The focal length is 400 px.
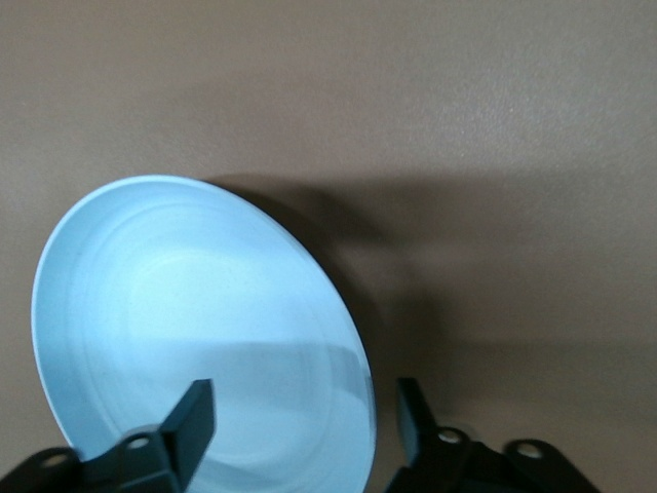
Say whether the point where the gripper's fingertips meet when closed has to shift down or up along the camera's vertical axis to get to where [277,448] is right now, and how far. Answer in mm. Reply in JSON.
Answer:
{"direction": "down", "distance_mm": 46}

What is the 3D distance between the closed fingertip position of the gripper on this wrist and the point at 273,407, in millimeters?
50

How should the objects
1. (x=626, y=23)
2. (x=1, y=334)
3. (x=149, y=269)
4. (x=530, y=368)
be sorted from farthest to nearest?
(x=1, y=334), (x=149, y=269), (x=530, y=368), (x=626, y=23)

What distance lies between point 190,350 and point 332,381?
3.21 inches

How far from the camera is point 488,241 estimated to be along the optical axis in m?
0.17

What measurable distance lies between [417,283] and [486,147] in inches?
2.53

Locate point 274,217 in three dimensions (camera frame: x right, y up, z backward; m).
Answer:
(-0.027, 0.015, -0.193)

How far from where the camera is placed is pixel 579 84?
0.14 metres

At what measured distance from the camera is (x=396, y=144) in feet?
0.55

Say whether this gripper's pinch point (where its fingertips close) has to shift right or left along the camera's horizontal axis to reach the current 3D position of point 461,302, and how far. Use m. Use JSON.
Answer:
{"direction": "right", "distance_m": 0.068}

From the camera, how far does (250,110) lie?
0.18 metres

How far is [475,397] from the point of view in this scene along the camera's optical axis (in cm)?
18.0

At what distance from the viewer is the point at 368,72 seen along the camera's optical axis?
0.17 metres

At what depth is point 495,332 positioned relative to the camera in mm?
172

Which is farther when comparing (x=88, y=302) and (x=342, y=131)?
(x=88, y=302)

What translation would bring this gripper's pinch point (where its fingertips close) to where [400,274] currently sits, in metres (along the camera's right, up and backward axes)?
(0.042, 0.048, -0.016)

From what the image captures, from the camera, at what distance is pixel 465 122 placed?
0.16 metres

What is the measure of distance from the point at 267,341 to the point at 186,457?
77mm

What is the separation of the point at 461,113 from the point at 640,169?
0.222 ft

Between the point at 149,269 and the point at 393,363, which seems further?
the point at 149,269

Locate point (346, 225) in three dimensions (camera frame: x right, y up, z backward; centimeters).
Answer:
(0.7, 1.0, -18.3)

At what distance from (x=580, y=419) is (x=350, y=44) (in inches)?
7.34

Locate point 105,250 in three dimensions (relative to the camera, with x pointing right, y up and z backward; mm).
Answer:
(-120, -1, -210)

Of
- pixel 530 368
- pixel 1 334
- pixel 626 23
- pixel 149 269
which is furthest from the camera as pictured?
pixel 1 334

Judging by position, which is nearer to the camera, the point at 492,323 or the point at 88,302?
the point at 492,323

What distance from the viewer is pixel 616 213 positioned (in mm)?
149

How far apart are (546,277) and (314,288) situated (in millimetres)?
98
